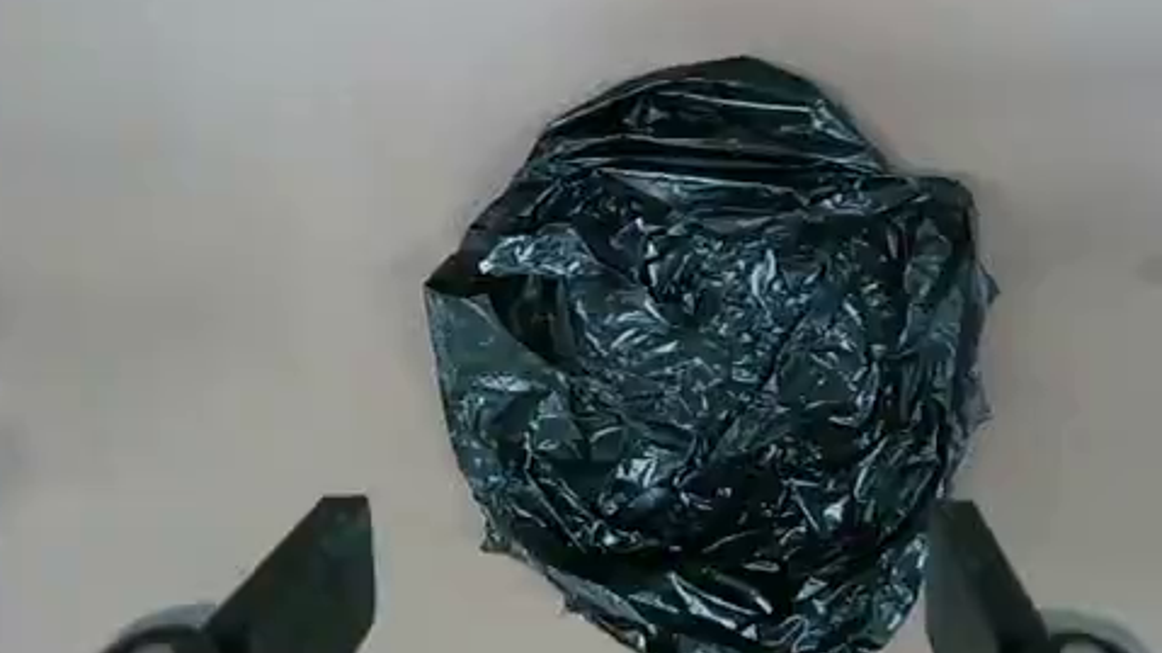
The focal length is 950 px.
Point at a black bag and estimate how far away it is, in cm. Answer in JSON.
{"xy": [709, 319], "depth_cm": 57.4}
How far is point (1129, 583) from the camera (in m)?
0.635
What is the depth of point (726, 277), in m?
0.567
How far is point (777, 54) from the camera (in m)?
0.561
